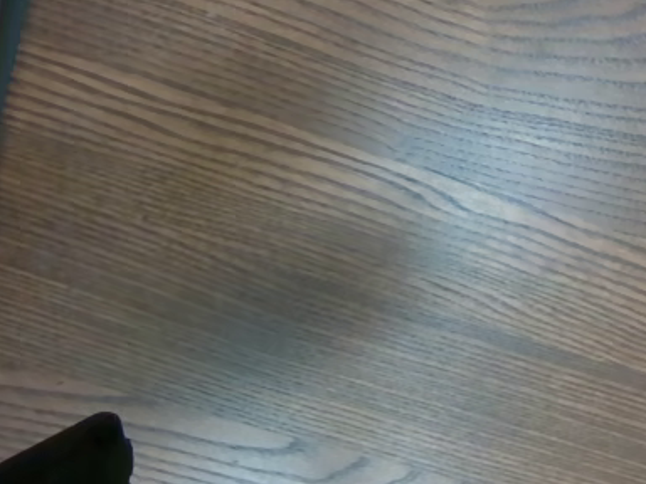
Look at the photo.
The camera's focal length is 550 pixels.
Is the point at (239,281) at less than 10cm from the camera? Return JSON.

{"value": false}

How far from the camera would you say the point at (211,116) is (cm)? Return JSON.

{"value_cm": 29}

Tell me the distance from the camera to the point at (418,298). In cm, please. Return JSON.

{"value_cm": 29}

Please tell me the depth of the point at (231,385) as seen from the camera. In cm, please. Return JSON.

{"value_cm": 30}

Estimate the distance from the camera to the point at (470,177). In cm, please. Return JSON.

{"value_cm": 28}

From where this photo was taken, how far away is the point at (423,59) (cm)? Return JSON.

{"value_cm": 28}

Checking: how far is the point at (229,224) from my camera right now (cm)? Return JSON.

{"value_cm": 29}

